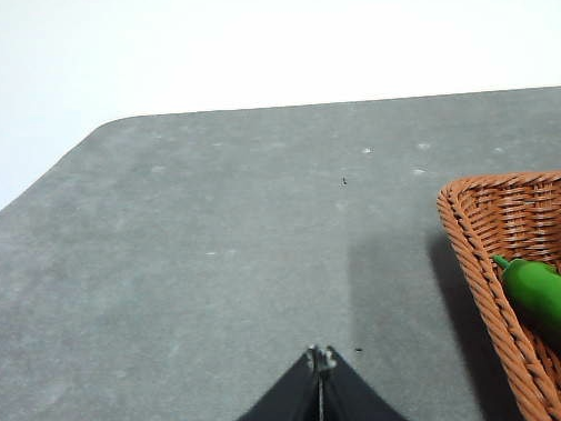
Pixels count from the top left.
The wicker basket at (528,216) is on the left or the right of the end effector?
=> Right.
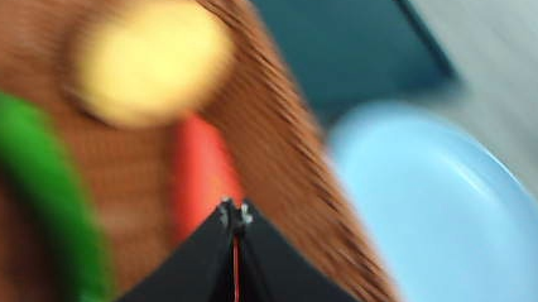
The green chilli pepper at (17,133) is on the left or the right of the end effector?
=> Left.
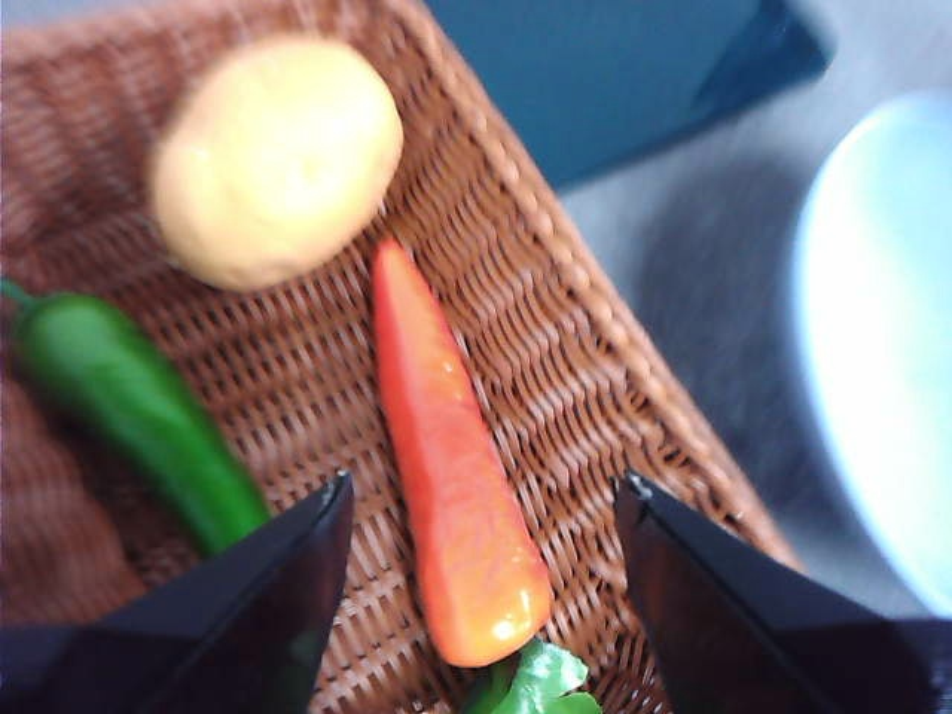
The wicker basket at (583,402) is on the left or the right of the end effector?
=> Right.
